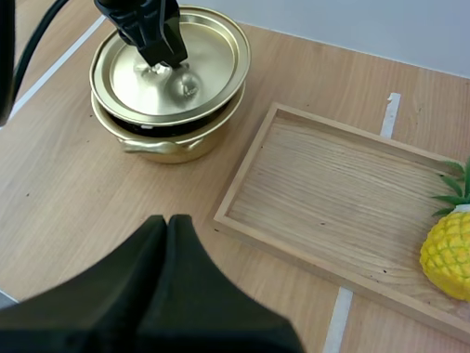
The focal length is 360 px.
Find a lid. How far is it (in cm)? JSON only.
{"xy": [156, 97], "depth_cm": 35.0}
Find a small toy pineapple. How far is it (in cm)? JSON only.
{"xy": [462, 260], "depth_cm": 26.6}
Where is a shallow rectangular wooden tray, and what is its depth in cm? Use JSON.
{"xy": [330, 195], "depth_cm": 36.3}
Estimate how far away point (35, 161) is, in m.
0.427
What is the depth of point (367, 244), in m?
0.332
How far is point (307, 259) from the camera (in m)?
0.316
